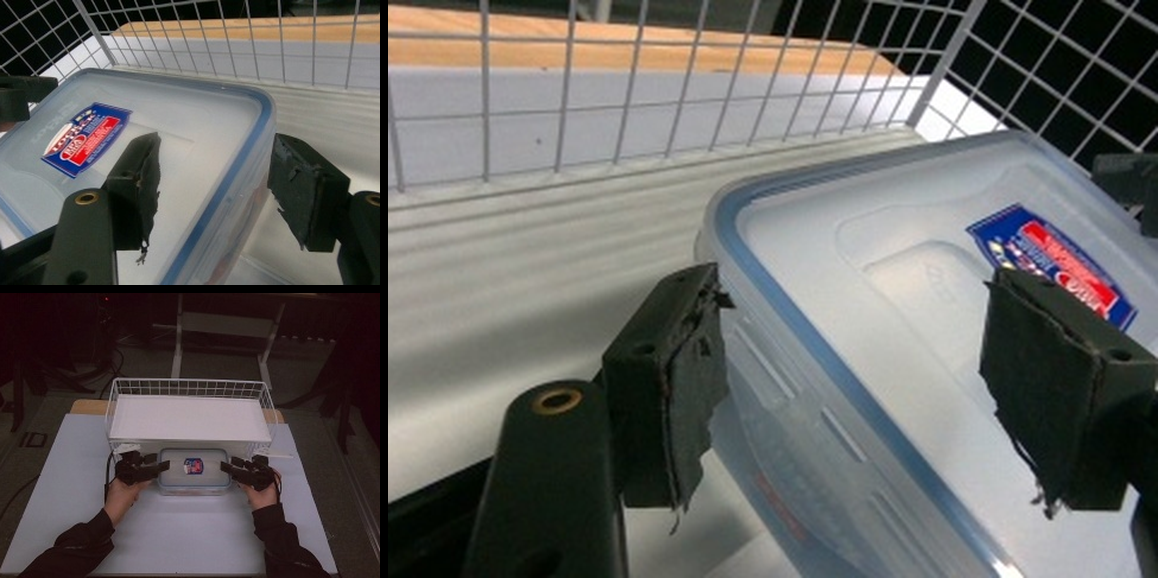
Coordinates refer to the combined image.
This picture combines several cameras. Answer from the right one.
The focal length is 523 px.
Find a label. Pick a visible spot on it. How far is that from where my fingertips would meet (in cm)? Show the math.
Where the fingertips would meet: pixel (854, 319), depth ≈ 11.2 cm
Label: pixel (1057, 264), depth ≈ 20.4 cm
Forward = object depth - fingertip depth = 20.4 - 11.2 = 9.2 cm
Right of the fingertips ≈ 8.9 cm
Down from the fingertips ≈ -1.6 cm
Straight-line distance = √(forward² + right² + down²) = √(9.2² + 8.9² + (-1.6)²) = 12.9 cm
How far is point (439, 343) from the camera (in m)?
0.142
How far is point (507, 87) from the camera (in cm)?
24.5
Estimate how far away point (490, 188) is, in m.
0.187
